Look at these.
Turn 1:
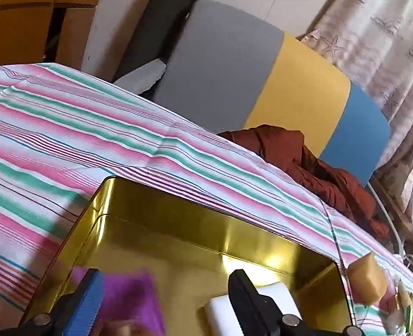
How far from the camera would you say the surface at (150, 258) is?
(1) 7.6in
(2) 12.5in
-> 1
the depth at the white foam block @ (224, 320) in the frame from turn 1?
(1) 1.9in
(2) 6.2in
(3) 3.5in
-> 2
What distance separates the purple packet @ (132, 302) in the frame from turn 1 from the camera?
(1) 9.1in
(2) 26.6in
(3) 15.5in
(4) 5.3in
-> 4
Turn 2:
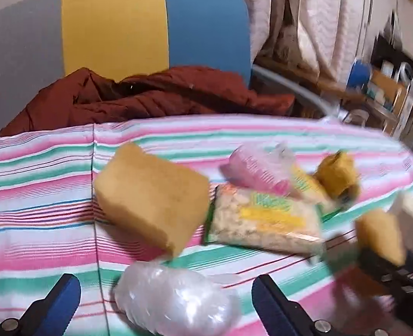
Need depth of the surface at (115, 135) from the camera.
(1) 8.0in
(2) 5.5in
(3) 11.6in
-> 3
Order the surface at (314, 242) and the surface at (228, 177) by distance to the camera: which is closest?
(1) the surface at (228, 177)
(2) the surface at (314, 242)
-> 2
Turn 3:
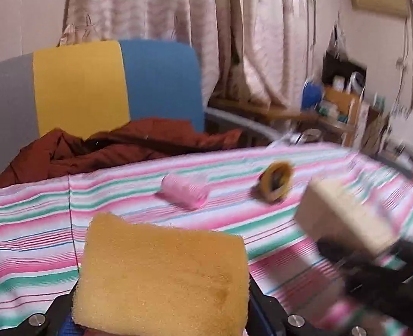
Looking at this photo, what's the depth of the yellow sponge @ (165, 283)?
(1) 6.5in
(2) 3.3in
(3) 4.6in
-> 2
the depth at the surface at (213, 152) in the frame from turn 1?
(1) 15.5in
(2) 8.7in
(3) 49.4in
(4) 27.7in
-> 1
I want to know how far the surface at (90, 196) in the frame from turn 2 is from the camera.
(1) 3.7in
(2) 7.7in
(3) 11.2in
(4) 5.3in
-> 2
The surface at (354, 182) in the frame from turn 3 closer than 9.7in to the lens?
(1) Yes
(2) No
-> 2
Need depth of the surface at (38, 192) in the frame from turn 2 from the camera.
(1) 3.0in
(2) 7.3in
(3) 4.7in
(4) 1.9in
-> 2
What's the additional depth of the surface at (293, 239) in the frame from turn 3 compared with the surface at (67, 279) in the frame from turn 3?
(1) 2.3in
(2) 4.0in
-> 2
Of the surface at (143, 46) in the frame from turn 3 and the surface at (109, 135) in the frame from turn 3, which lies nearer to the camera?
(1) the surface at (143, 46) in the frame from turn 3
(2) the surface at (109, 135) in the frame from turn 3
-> 2
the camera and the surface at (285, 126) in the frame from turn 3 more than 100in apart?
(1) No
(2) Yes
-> 1
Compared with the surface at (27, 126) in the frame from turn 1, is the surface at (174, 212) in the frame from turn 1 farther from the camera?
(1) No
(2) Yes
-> 1
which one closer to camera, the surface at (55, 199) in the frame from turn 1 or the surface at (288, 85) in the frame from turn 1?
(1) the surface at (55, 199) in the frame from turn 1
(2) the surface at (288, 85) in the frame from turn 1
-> 1
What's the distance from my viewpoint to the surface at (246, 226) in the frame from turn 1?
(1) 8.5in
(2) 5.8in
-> 1
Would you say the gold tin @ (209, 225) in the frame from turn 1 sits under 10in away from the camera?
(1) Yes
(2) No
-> 1
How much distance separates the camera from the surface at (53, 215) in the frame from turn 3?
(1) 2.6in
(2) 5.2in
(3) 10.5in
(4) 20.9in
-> 3
